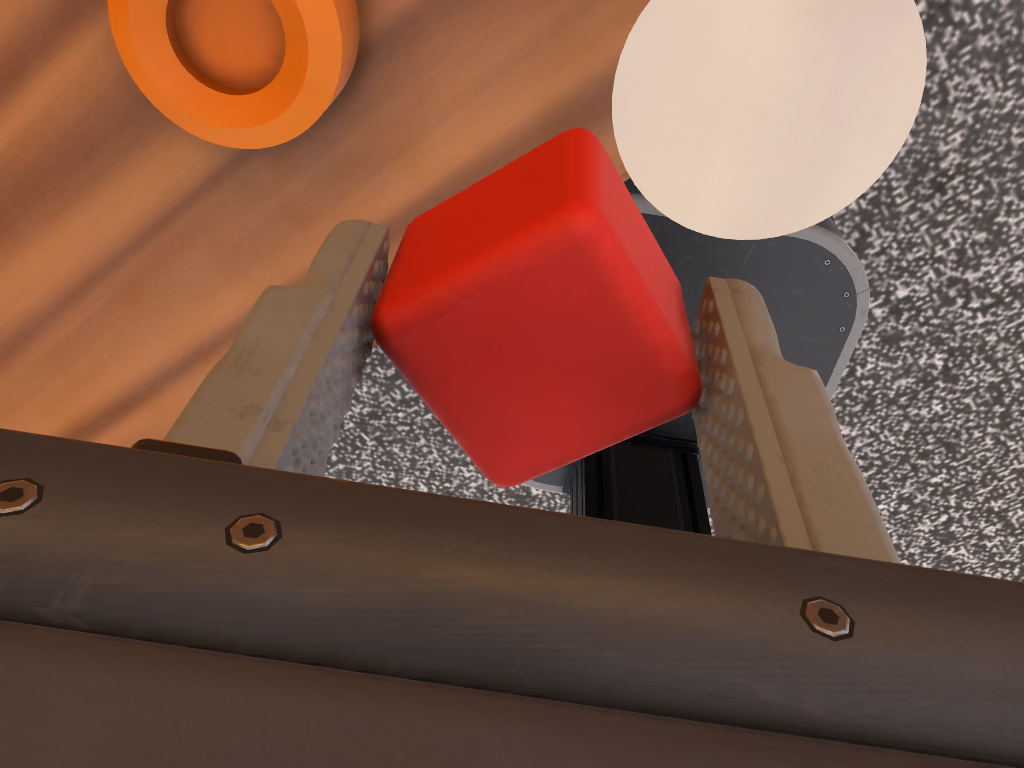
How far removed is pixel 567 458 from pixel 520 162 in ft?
0.178

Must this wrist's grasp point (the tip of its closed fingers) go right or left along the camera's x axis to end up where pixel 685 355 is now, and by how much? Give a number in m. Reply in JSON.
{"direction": "right", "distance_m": 0.023}

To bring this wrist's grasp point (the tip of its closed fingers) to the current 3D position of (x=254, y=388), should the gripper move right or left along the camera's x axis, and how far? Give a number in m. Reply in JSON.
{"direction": "left", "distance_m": 0.039}

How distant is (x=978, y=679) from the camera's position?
0.227 ft

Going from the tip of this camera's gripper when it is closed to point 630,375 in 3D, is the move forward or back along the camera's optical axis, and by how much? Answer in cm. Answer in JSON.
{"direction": "back", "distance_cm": 3.0}

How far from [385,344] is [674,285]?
0.189 ft

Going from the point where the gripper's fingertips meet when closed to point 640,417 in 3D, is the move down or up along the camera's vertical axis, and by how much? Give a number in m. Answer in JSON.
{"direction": "down", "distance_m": 0.023}

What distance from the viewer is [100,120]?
290mm

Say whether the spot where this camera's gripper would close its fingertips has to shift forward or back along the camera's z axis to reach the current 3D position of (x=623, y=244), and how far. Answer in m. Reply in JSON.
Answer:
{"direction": "back", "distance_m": 0.037}

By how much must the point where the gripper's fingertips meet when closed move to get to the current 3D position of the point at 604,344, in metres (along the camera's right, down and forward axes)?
(0.009, 0.011, -0.033)

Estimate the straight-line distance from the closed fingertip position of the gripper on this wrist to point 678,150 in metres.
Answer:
0.145

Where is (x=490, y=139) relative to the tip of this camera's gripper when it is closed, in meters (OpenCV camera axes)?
(-0.013, -0.067, 0.122)

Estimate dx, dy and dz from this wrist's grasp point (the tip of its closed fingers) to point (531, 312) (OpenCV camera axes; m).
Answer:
(-0.003, 0.006, -0.035)

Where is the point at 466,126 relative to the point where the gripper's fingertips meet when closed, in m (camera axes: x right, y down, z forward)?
(-0.021, -0.071, 0.120)

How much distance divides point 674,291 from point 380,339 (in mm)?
56

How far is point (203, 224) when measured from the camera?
310 millimetres

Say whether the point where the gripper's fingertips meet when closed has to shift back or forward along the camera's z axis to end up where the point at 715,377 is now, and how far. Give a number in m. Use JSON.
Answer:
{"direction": "back", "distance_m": 0.024}

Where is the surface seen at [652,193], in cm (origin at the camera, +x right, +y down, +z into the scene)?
(5.0, -6.7, 29.2)

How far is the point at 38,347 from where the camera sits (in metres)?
0.348

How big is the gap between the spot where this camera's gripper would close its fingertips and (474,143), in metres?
0.141
